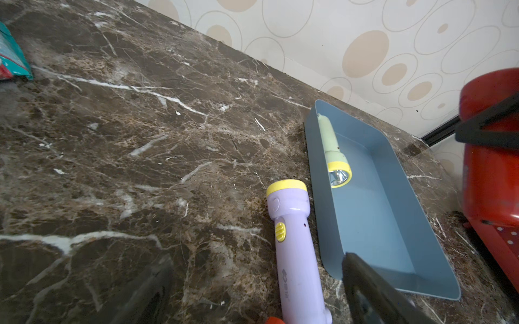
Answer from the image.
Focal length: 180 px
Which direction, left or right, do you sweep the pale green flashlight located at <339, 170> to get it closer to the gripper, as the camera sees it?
Left
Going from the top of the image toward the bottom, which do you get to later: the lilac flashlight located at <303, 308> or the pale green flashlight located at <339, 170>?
The lilac flashlight
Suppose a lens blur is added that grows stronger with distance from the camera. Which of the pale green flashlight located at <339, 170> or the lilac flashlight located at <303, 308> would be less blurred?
The lilac flashlight
